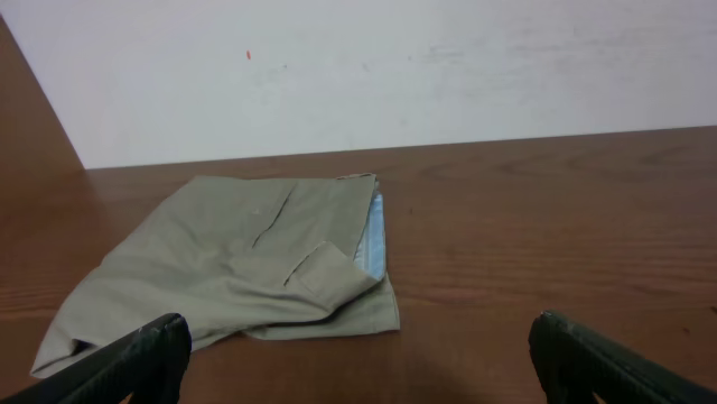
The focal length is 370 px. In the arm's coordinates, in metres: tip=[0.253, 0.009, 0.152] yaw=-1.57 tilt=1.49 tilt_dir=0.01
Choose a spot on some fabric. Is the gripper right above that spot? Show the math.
Fabric: at (238, 257)
Spot straight below the gripper: below the picture
Error right in the picture ≈ -0.131 m
Error up in the picture ≈ 0.212 m
Picture right, in the arm's axes = (cos(yaw), sin(yaw)) = (cos(-1.57), sin(-1.57)) = (0.001, -1.000)
Picture up, in the arm's axes = (-sin(yaw), cos(yaw)) = (1.000, 0.001)
Move = error right × picture right + error up × picture up = -0.131 × (0.001, -1.000) + 0.212 × (1.000, 0.001) = (0.212, 0.131) m
Target = tip + move = (0.253, 0.009) + (0.212, 0.131) = (0.465, 0.140) m
Distance to move = √(0.212² + 0.131²) = 0.249 m
Lined up (within 0.02 m)? 0.249 ≥ 0.02, so no
